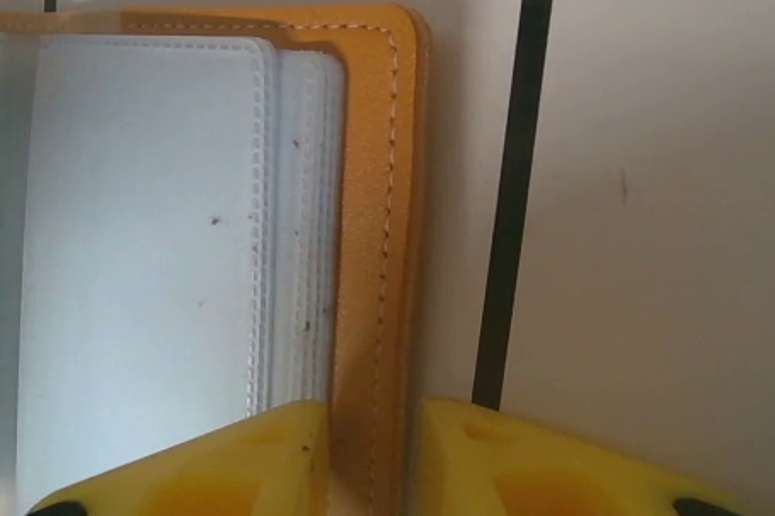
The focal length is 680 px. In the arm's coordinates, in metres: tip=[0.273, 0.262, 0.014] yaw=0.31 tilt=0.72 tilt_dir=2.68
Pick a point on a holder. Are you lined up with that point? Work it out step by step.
Holder: at (380, 280)
Spot straight below the gripper: (377, 432)
Gap right in the picture ≈ 0.002 m
Gap up in the picture ≈ 0.022 m
Picture right, in the arm's axes = (cos(yaw), sin(yaw)) = (cos(0.31), sin(0.31)) = (0.952, 0.305)
Picture up, in the arm's axes = (-sin(yaw), cos(yaw)) = (-0.305, 0.952)
Move = gap right * picture right + gap up * picture up = 0.002 * (0.952, 0.305) + 0.022 * (-0.305, 0.952) = (-0.005, 0.022) m
Goal = tip + move = (0.273, 0.262) + (-0.005, 0.022) = (0.268, 0.284) m
Distance to move = sqrt((-0.005)^2 + 0.022^2) = 0.023 m
Lined up (within 0.02 m)? 0.023 >= 0.02, so no
